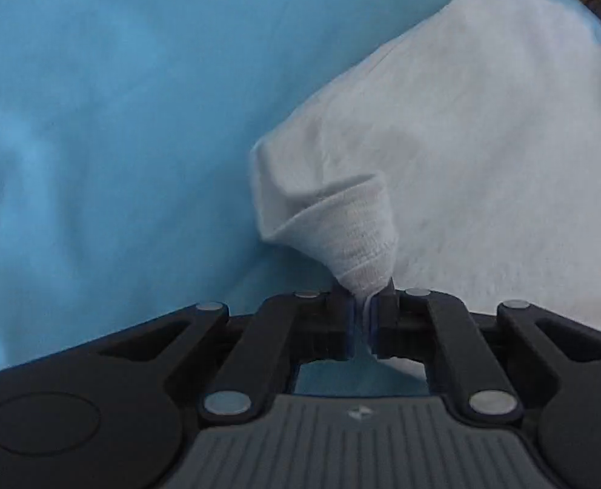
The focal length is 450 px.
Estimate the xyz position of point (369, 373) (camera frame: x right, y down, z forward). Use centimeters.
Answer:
(2.6, 5.2, 17.6)

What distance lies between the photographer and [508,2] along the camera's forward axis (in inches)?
12.81

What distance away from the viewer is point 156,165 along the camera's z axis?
18.9 cm

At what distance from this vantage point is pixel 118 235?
0.17 metres

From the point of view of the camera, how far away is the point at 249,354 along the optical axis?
0.267 ft

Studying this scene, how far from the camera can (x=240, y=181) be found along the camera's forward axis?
0.20m

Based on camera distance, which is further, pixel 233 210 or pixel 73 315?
pixel 233 210

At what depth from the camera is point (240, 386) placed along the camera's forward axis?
7.3 centimetres

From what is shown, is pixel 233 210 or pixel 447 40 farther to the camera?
pixel 447 40

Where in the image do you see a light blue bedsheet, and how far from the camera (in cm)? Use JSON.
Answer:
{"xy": [79, 65], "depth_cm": 19.2}

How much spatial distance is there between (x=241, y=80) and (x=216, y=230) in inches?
3.31

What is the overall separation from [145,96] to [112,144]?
0.101 feet

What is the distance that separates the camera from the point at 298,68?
0.24 metres

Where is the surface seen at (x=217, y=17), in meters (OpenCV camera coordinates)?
(-0.051, -0.126, 0.233)

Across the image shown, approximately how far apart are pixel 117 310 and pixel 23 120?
9.5 centimetres

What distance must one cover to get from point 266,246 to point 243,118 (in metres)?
0.07

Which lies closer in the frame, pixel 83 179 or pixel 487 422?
pixel 487 422

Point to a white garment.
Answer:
[520, 131]

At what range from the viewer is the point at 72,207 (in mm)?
169
